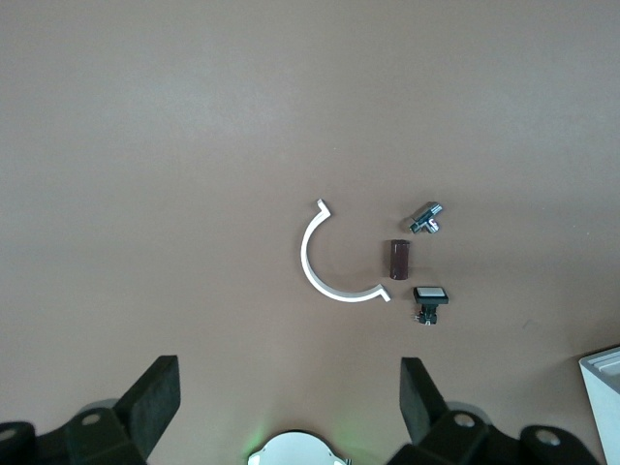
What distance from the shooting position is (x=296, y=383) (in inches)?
27.08

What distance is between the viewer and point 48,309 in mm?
679

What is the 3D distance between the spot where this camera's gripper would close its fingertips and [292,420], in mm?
615

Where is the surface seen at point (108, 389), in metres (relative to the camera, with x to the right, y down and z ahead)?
(-0.392, 0.293, 0.712)

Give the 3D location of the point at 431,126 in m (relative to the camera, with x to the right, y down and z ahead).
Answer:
(0.182, -0.169, 0.574)

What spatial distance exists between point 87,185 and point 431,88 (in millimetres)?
575

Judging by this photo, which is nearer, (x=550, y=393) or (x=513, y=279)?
(x=513, y=279)

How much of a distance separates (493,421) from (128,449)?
764 mm

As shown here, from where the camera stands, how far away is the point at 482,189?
0.59m

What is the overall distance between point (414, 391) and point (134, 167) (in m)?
0.61

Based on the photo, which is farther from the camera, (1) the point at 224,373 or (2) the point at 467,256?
(1) the point at 224,373

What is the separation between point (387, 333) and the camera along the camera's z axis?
65.6 cm

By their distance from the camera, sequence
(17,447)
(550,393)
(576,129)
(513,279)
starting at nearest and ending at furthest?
(17,447) < (576,129) < (513,279) < (550,393)

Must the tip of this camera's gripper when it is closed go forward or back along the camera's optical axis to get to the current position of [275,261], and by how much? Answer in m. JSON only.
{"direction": "forward", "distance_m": 0.472}

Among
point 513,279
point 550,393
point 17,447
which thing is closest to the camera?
point 17,447

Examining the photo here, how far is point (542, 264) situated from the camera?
61.4cm

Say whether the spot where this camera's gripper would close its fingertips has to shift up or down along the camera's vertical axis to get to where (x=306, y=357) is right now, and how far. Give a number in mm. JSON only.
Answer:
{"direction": "down", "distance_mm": 156}

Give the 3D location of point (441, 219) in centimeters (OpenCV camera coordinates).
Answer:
(20.7, -2.8, 60.6)

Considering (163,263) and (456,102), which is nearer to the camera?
(456,102)

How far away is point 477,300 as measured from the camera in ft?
2.08

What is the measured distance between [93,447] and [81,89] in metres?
0.65

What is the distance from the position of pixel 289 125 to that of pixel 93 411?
527 mm

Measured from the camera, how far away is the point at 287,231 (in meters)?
0.62

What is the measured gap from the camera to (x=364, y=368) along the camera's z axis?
26.53 inches

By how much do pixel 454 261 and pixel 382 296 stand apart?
0.440ft

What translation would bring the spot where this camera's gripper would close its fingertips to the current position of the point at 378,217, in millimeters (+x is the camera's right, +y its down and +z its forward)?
(116, -93, 446)

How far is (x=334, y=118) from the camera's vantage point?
57.9 cm
